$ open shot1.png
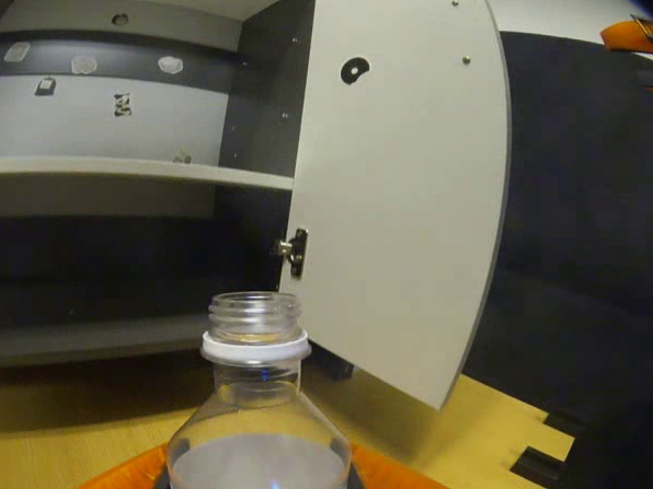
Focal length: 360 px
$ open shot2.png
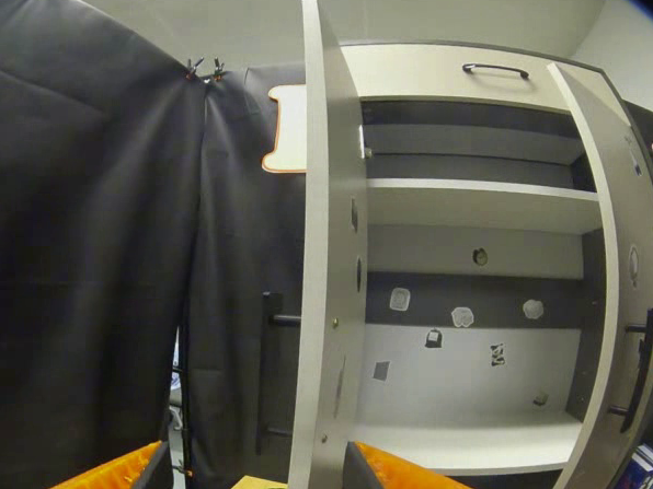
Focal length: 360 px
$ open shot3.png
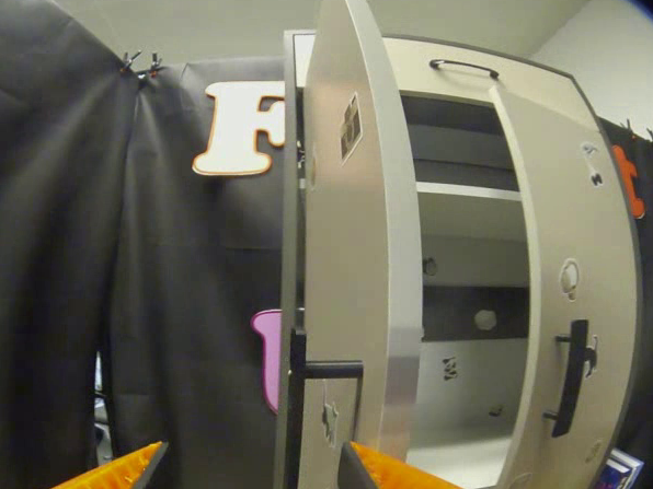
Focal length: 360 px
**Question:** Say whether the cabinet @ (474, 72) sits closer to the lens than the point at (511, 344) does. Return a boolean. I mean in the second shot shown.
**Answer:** True

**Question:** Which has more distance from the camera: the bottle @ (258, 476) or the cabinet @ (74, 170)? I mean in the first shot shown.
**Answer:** The cabinet

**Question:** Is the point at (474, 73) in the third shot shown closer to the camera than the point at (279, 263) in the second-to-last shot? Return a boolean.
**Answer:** True

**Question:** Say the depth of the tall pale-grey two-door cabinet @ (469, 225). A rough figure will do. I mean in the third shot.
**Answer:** 593 millimetres

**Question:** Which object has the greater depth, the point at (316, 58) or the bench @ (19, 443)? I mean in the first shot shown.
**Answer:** The point at (316, 58)

